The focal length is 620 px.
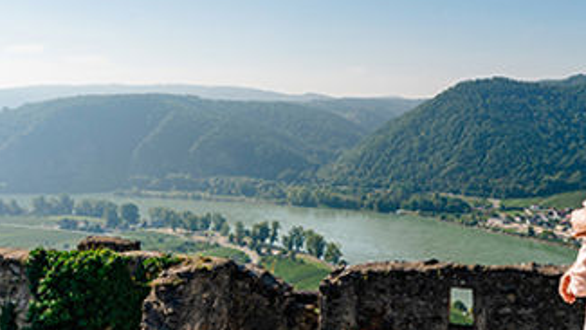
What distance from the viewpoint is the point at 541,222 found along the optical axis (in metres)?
76.0

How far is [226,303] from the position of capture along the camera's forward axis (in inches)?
325

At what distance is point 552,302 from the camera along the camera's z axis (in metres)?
7.04

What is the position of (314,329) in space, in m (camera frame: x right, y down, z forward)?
(0.30, 2.23, 8.29)

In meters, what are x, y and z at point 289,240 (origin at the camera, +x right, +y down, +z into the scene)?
(-0.27, 9.42, 76.15)

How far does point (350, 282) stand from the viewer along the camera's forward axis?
7.81 metres

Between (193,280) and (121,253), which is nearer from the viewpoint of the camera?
(193,280)

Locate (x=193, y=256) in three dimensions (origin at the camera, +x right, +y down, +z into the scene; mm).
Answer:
(-1332, 1281, 8628)

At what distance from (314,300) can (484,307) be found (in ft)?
7.37

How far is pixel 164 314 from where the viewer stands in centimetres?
731

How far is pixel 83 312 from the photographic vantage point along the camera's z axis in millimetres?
8633

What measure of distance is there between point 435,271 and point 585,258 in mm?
5081

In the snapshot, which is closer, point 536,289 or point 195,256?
point 536,289

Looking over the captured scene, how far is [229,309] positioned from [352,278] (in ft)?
5.77

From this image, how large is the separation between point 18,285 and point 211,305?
2983 mm

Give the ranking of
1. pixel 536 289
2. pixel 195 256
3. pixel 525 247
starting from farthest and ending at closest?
pixel 525 247 → pixel 195 256 → pixel 536 289

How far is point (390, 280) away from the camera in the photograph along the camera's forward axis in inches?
305

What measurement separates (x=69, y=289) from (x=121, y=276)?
0.72 m

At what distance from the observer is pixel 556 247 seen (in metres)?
63.5

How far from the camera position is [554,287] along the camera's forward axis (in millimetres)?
7033

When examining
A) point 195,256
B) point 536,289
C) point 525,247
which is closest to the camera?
point 536,289

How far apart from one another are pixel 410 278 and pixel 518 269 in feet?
4.38

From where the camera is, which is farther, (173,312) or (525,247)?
(525,247)
